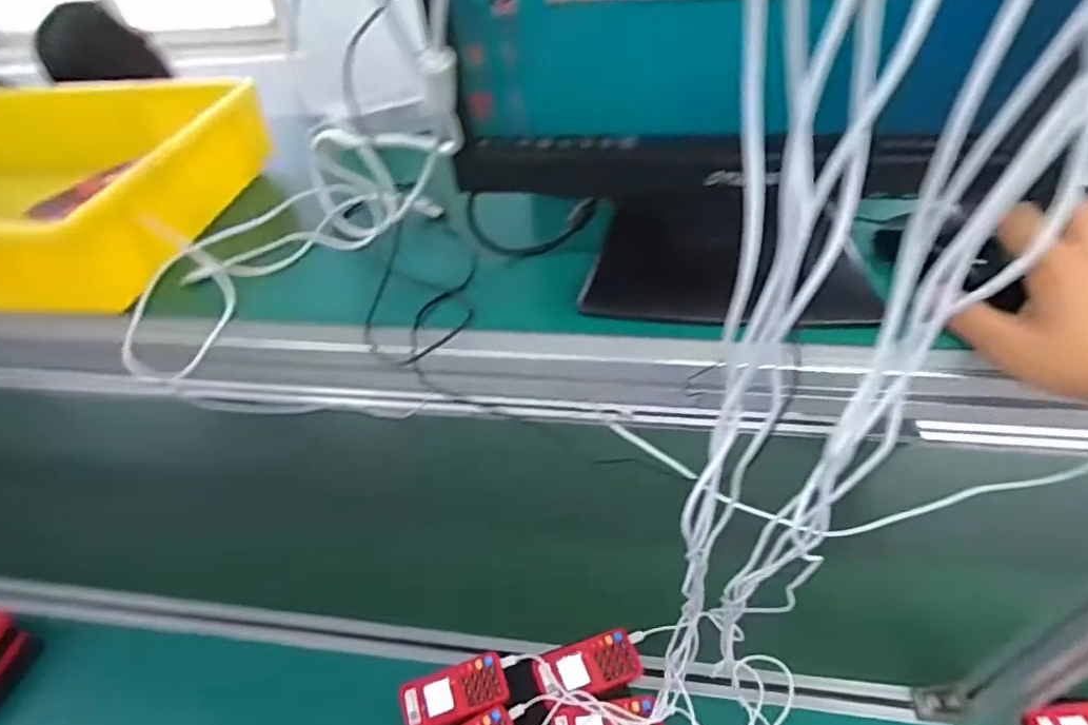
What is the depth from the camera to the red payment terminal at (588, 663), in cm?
71.3
